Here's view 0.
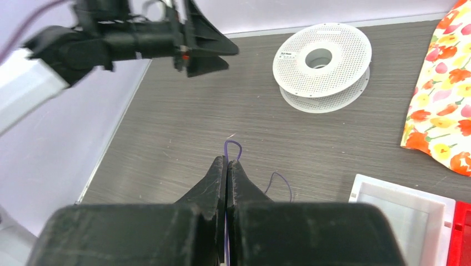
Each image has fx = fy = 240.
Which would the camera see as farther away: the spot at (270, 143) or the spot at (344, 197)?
Farther: the spot at (270, 143)

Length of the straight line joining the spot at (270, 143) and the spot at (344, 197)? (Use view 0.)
It's about 186 millimetres.

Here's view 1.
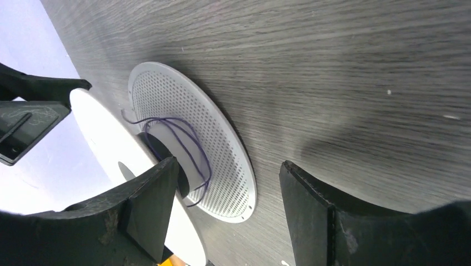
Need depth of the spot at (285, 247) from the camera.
Looks like 220 millimetres.

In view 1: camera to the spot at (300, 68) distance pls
121 millimetres, roughly.

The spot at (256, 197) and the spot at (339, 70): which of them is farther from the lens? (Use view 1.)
It's the spot at (256, 197).

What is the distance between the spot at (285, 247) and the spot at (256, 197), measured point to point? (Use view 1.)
It comes to 56 millimetres.

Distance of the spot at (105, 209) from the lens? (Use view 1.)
71 millimetres, roughly.

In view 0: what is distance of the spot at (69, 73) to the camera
That's 317 millimetres.

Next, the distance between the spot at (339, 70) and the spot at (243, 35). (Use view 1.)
That's roughly 59 millimetres.

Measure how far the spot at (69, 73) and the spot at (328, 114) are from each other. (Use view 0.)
~472 millimetres

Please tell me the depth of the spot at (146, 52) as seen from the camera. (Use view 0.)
371 millimetres from the camera.

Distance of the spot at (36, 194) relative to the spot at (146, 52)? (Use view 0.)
That's roughly 621 millimetres.

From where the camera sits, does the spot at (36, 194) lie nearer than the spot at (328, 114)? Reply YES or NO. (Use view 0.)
NO

